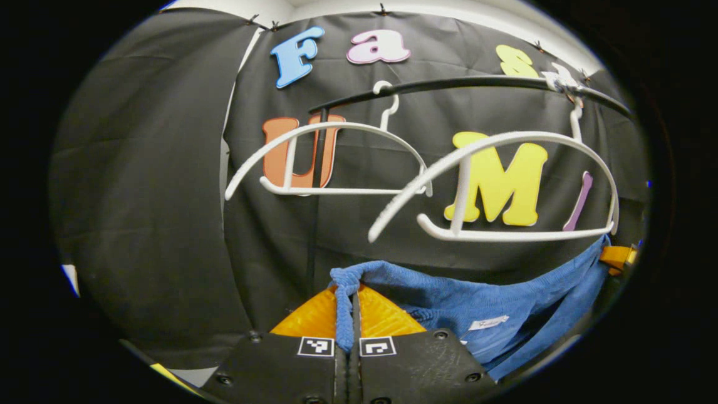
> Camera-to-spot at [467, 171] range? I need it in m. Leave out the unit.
0.110
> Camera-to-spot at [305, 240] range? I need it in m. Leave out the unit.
0.623
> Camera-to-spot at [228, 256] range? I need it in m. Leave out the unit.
0.643
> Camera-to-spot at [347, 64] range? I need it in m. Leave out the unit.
0.522
